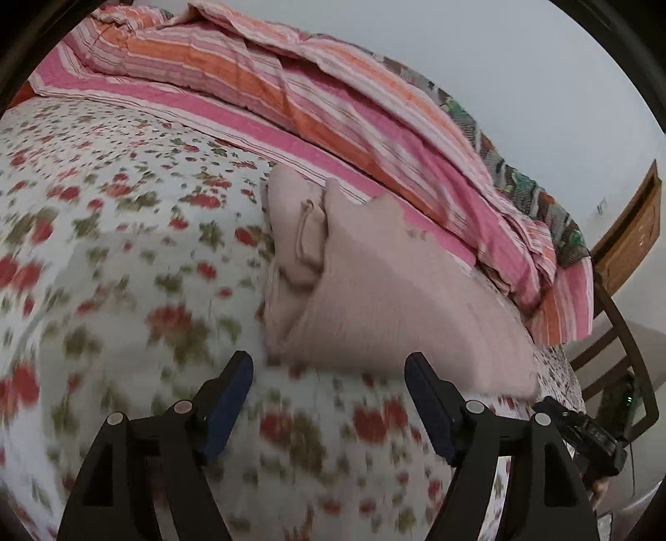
**how far away is the floral bedsheet at x=125, y=250 from the camera in this shot
Reply in plain English.**
In this image, the depth of the floral bedsheet at x=125, y=250 is roughly 10.9 cm.

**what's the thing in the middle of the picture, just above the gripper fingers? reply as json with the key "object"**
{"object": "folded light pink cloth"}

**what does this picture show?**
a wide-angle view of a gripper over a bed-like surface with a floral sheet, a folded pale pink cloth and a striped blanket.

**Which one is more distant from the lens: the striped blanket at x=291, y=108 or the surface at x=295, y=389? Reply in plain English.**
Of the striped blanket at x=291, y=108 and the surface at x=295, y=389, the one farther from the camera is the striped blanket at x=291, y=108.

**How far is the floral bedsheet at x=125, y=250 away from the surface at x=315, y=362? Reply in plain English.**
Straight-line distance, the floral bedsheet at x=125, y=250 to the surface at x=315, y=362: 12.4 cm.

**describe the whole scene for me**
a folded light pink cloth sits on a white sheet printed with red flowers and green leaves. behind it there's a bunched-up pink, orange and white striped blanket, with some dark patterned fabric along its far edge and a pale wall beyond. two black gripper arms reach in from the bottom, and another dark gripper-like device is visible on the right.

